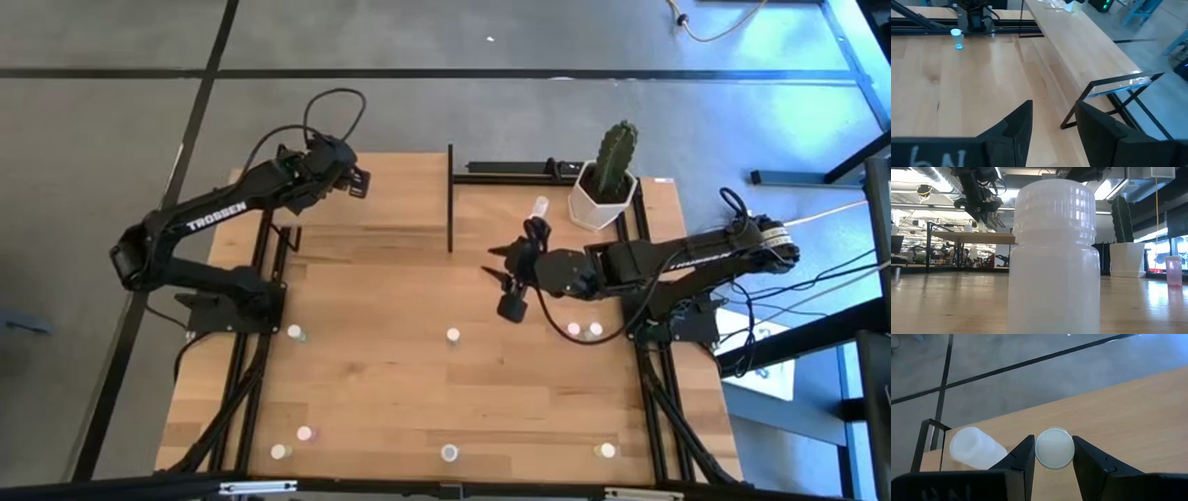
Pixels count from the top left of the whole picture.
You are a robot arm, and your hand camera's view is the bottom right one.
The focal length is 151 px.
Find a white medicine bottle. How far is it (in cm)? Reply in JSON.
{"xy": [1054, 449], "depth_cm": 9.7}
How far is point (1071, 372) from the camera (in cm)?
150.6
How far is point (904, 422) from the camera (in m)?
1.556
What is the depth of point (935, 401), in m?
1.630
